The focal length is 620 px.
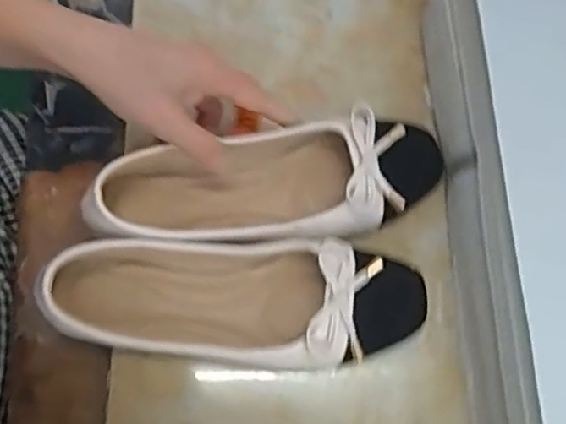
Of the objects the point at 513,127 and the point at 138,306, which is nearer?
the point at 138,306

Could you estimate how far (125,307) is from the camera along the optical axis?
0.407m

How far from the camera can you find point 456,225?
0.442m

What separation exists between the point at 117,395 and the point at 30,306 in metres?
0.092

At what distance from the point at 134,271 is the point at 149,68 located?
5.29 inches

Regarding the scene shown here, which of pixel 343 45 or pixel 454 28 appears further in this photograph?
pixel 343 45

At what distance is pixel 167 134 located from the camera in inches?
15.29

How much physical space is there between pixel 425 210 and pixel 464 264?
0.163 feet

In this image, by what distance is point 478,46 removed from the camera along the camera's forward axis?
426mm

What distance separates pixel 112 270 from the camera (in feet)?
1.344

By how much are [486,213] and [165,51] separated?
0.759ft

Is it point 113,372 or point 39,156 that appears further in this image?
point 39,156

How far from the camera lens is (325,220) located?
1.349 feet

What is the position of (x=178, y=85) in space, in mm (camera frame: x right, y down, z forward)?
(-65, -79, 383)

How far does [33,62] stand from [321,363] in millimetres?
253

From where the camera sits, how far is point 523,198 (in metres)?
0.460

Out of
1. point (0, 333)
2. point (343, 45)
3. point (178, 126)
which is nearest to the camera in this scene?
point (178, 126)

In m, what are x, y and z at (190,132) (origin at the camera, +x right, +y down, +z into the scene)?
(-0.058, -0.050, 0.389)

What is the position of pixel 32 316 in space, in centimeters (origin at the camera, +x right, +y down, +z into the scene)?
(-17.6, 7.4, 42.8)

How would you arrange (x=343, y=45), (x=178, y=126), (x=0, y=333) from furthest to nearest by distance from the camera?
(x=343, y=45), (x=0, y=333), (x=178, y=126)

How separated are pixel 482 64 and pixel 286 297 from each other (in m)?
0.205

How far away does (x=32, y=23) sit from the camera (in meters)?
0.357

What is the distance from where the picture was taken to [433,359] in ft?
1.411
